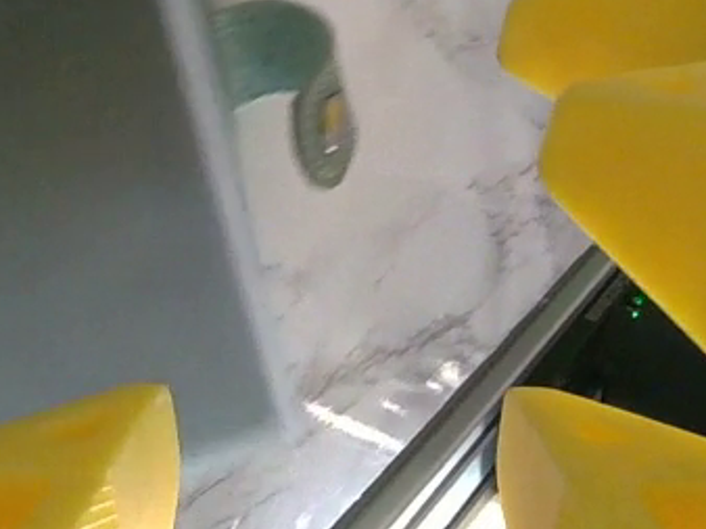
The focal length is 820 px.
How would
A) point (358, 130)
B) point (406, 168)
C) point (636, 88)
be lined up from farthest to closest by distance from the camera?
1. point (406, 168)
2. point (358, 130)
3. point (636, 88)

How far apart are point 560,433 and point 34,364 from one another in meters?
0.08

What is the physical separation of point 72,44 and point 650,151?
78 millimetres

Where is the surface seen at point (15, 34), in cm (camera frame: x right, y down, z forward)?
(-4.5, -3.0, 10.4)

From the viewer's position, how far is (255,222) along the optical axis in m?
0.18

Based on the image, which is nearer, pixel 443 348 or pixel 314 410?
pixel 314 410

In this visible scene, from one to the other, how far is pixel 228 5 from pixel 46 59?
0.06 metres

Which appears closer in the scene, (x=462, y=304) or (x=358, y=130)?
(x=358, y=130)

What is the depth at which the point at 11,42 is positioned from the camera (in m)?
0.10

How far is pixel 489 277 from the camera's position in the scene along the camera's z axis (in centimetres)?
29.9

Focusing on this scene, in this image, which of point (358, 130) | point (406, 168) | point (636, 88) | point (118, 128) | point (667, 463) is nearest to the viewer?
point (667, 463)

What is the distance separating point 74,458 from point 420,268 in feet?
0.61

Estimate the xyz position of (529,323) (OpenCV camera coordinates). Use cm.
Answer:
(7.3, 2.3, 34.5)

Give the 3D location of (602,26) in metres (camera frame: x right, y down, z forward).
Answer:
(0.047, -0.045, 0.150)

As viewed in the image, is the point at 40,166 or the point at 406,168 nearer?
the point at 40,166

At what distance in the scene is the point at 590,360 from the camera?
406 millimetres

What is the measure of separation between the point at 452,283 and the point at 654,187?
17.7 cm

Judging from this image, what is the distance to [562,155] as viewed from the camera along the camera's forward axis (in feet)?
0.35

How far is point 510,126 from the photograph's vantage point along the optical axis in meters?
0.27

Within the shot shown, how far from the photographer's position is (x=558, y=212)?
0.33 m

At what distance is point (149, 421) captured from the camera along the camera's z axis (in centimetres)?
8.4

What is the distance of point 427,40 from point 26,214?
0.13 m

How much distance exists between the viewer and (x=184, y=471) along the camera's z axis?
19.0cm
